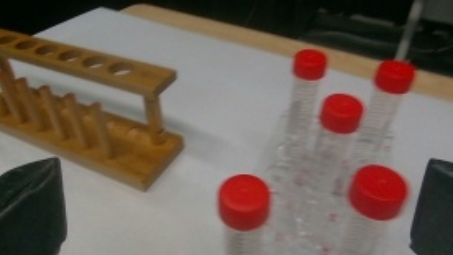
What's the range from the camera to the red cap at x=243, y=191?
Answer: approx. 13.8 cm
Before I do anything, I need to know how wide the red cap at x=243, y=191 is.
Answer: approx. 1.8 cm
